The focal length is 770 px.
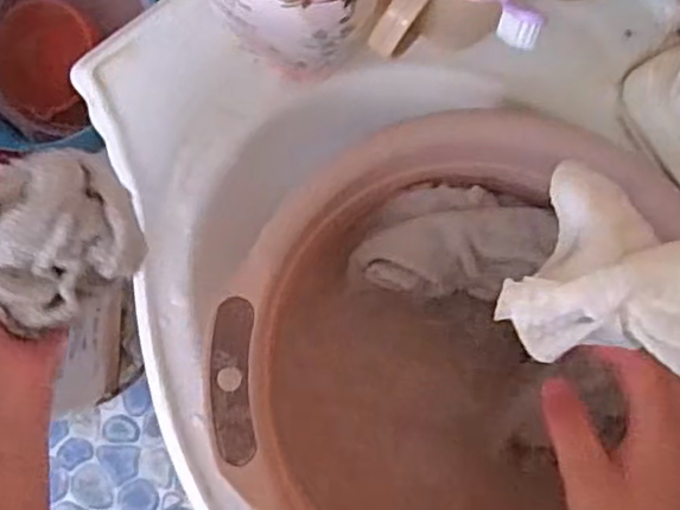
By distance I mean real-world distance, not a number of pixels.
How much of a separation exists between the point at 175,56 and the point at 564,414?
308mm

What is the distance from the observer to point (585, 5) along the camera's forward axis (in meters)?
0.473

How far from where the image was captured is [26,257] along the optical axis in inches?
12.84

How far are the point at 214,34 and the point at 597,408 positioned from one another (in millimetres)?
306

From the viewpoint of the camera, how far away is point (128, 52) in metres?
0.484

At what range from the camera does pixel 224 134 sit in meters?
0.479

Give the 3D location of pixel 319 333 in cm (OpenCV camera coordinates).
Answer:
(-1.6, 4.9, 49.5)

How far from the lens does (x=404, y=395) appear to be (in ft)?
1.668

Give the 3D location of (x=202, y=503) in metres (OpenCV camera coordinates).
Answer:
(-0.087, 0.151, 0.475)

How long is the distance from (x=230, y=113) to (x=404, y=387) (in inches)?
8.13

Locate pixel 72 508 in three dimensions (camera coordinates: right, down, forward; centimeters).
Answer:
(-43.1, 40.1, 121.2)

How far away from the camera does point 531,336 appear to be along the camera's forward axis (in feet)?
0.849

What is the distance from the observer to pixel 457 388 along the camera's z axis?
50.9 cm

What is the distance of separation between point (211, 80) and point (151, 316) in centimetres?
15.4

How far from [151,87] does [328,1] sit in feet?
0.641

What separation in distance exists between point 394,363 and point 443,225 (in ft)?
0.307

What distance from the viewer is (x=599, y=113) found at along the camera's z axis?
0.487 meters

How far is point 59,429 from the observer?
1207mm
